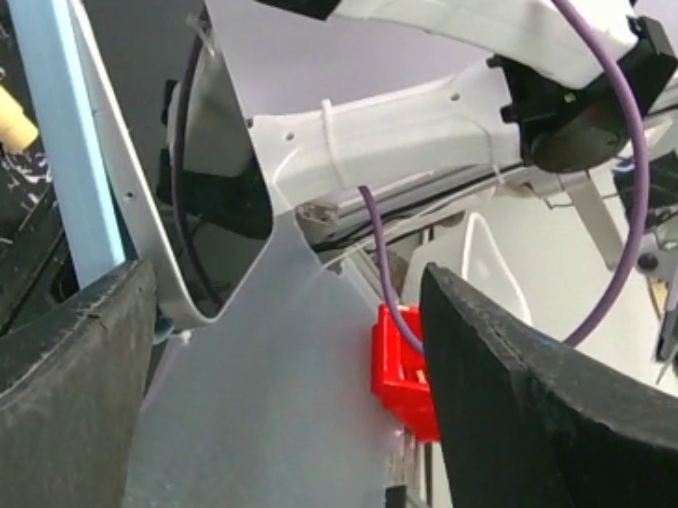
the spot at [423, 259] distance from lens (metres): 1.37
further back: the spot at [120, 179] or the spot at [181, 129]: spot at [181, 129]
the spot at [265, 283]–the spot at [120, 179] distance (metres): 0.66
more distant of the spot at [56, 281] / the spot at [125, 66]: spot at [56, 281]
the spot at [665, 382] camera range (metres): 2.58
